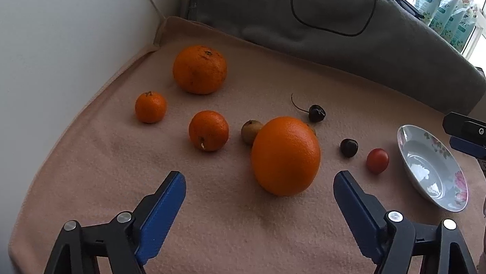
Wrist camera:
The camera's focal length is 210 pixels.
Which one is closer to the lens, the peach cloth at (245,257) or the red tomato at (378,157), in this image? the peach cloth
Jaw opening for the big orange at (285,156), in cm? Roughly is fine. 6cm
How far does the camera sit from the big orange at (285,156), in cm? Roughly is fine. 17cm
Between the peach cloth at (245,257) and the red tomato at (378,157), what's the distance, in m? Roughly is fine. 0.20m
